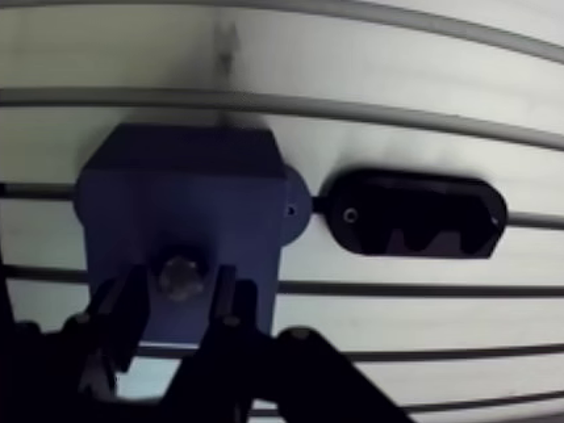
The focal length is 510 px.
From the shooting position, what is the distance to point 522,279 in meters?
0.294

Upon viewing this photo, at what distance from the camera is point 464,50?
0.233 metres

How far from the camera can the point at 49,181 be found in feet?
0.785

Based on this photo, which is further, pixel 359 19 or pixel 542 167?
pixel 542 167

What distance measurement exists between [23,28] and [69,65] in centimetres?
3.1

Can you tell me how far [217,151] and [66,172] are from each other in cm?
9.1

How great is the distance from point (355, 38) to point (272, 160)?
8.0 cm

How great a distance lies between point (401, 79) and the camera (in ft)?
0.778

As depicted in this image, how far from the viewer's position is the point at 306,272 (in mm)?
275

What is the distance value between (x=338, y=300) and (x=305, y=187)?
0.249ft

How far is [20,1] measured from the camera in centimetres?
20.8

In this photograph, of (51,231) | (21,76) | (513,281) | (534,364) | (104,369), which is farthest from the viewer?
(534,364)

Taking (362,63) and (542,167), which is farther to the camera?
(542,167)

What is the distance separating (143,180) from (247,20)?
9.6 cm

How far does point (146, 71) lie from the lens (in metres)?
0.224

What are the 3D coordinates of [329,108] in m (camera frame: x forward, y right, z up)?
(0.246, 0.023, 0.051)

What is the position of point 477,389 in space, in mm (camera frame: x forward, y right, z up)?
(329, 143, -127)

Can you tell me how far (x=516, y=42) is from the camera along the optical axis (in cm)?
24.0

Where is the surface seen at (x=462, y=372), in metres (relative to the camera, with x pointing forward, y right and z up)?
(0.320, 0.125, -0.110)

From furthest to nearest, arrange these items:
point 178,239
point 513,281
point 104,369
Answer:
point 513,281, point 178,239, point 104,369

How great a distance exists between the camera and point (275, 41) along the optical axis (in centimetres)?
22.4

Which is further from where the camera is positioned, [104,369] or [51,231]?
[51,231]

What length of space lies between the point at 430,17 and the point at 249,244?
148 mm
